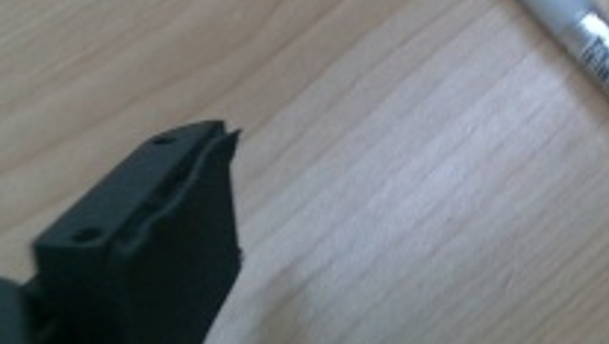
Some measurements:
i need the depth for the point at column 260, row 151
[mm]
=> 142mm
i need the depth for the point at column 489, row 107
[mm]
=> 139mm
i need the depth for the point at column 586, row 86
[mm]
=> 138mm
i need the depth for the point at column 127, row 233
[mm]
=> 78mm
i need the depth for the point at column 454, row 301
[mm]
=> 123mm
i need the depth for the point at column 516, row 151
[mm]
=> 134mm
